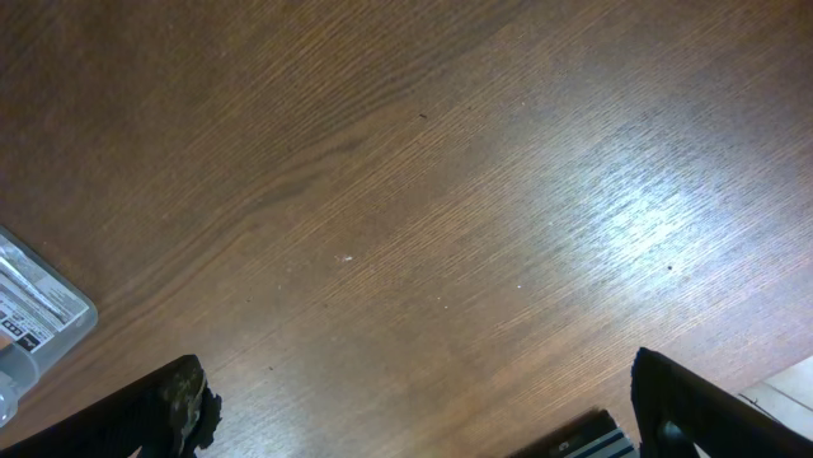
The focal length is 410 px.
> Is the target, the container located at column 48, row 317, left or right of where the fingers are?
Left.
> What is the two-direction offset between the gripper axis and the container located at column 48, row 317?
242 mm left / 100 mm down.
